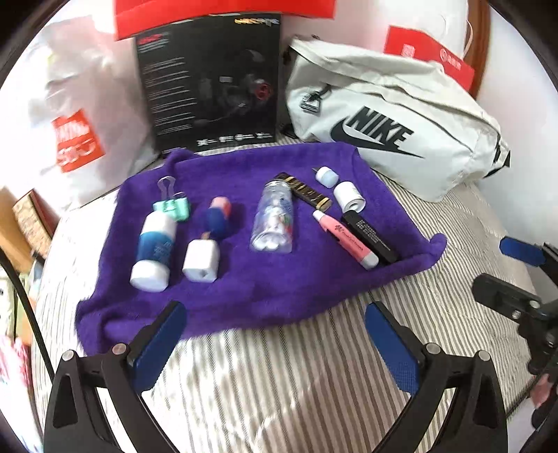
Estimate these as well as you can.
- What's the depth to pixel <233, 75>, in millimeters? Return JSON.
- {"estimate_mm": 235}
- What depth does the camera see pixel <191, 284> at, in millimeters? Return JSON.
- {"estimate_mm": 193}
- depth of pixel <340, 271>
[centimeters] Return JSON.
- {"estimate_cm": 20.5}
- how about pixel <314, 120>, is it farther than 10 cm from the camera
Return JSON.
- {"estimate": true}
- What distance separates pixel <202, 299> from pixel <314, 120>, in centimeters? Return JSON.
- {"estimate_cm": 30.3}
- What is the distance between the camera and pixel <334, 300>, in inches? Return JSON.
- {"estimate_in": 6.8}
